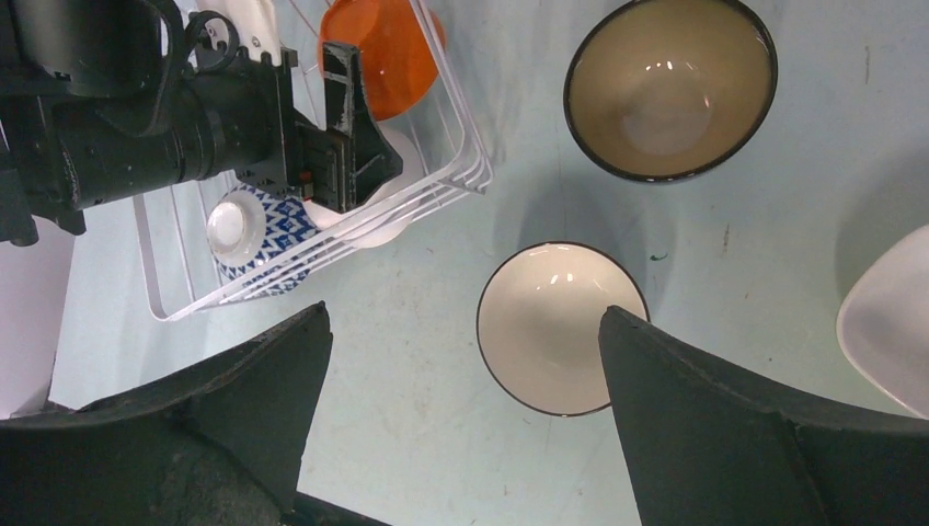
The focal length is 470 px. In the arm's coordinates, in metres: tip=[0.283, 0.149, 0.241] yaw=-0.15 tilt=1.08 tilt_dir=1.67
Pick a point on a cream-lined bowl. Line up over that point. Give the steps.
Cream-lined bowl: at (559, 329)
Where the gripper would land: (591, 322)
Gap right in the picture ≈ -0.025 m
Gap up in the picture ≈ -0.005 m
Picture right, in the arm's axes = (cos(yaw), sin(yaw)) = (cos(-0.15), sin(-0.15)) = (0.989, -0.149)
Picture up, in the arm's axes = (-sin(yaw), cos(yaw)) = (0.149, 0.989)
Move = gap right × picture right + gap up × picture up = -0.025 × (0.989, -0.149) + (-0.005) × (0.149, 0.989) = (-0.025, -0.001) m
New position = tip + move = (0.283, 0.149) + (-0.025, -0.001) = (0.258, 0.148) m
Length of the move = √((-0.025)² + (-0.001)²) = 0.025 m
Lined up before moving (within 0.02 m)? 0.025 ≥ 0.02, so no
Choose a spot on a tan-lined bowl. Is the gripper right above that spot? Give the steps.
Tan-lined bowl: at (669, 87)
Where the gripper would land: (591, 322)
Gap right in the picture ≈ 0.064 m
Gap up in the picture ≈ 0.166 m
Picture right, in the arm's axes = (cos(yaw), sin(yaw)) = (cos(-0.15), sin(-0.15)) = (0.989, -0.149)
Picture up, in the arm's axes = (-sin(yaw), cos(yaw)) = (0.149, 0.989)
Move = gap right × picture right + gap up × picture up = 0.064 × (0.989, -0.149) + 0.166 × (0.149, 0.989) = (0.088, 0.155) m
New position = tip + move = (0.283, 0.149) + (0.088, 0.155) = (0.371, 0.304) m
Length of the move = √(0.088² + 0.155²) = 0.178 m
Lined up (within 0.02 m)? 0.178 ≥ 0.02, so no
